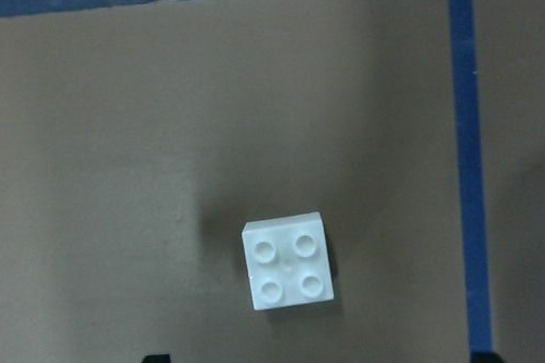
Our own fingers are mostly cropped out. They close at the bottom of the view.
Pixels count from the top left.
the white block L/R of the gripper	Left.
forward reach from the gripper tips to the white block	3.1 centimetres.
